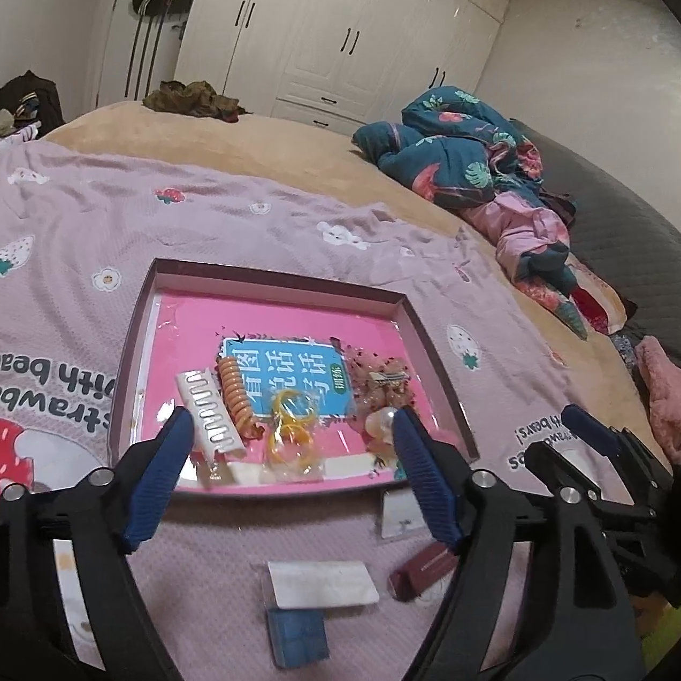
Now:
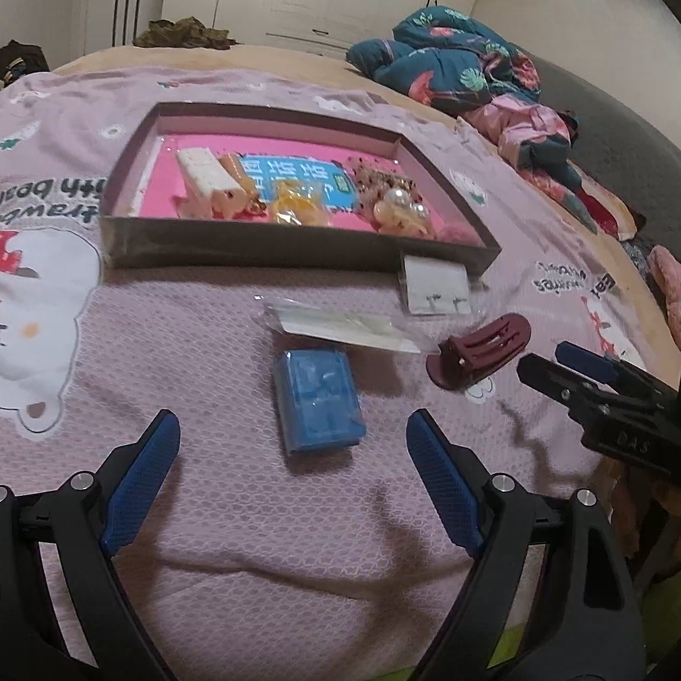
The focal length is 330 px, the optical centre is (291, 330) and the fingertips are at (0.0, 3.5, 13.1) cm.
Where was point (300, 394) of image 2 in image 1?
[286, 639]
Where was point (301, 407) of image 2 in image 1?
[287, 647]
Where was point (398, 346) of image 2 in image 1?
[361, 600]
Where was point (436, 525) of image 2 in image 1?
out of view
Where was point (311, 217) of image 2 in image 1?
[305, 451]
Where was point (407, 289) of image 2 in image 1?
[382, 520]
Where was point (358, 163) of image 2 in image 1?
[356, 356]
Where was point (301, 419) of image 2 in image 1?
[287, 654]
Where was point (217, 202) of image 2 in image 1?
[219, 458]
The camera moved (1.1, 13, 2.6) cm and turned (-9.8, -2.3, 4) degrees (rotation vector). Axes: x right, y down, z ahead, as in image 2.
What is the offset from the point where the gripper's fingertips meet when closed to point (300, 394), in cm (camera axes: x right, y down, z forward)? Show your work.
In image 1: (286, 639)
Lens distortion: too large to triangulate
Estimated depth ≈ 12.9 cm
Right of the camera = (x - centre x) × depth / focal length = (300 - 291) × 12.9 / 330 = 0.4 cm
Down from the camera = (y - centre y) × depth / focal length = (394 - 330) × 12.9 / 330 = 2.5 cm
Offset = (right, down, depth) - fingertips = (0.4, 2.5, 12.9) - (0.0, 3.5, 13.1) = (0.4, -1.0, -0.2) cm
Between the fingers? yes
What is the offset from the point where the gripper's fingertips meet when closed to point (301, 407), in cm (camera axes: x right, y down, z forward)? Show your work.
In image 1: (287, 647)
Lens distortion: too large to triangulate
Estimated depth ≈ 12.7 cm
Right of the camera = (x - centre x) × depth / focal length = (301 - 291) × 12.7 / 330 = 0.4 cm
Down from the camera = (y - centre y) × depth / focal length = (407 - 330) × 12.7 / 330 = 3.0 cm
Offset = (right, down, depth) - fingertips = (0.4, 3.0, 12.7) - (0.0, 3.5, 13.1) = (0.4, -0.5, -0.4) cm
Between the fingers? yes
